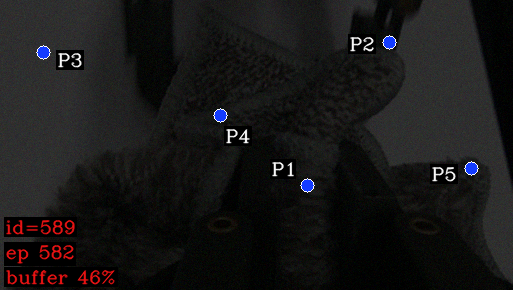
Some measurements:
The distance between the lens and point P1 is 0.080 m.
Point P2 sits 0.105 m from the camera.
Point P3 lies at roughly 0.160 m from the camera.
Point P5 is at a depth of 0.089 m.
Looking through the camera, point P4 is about 0.094 m away.
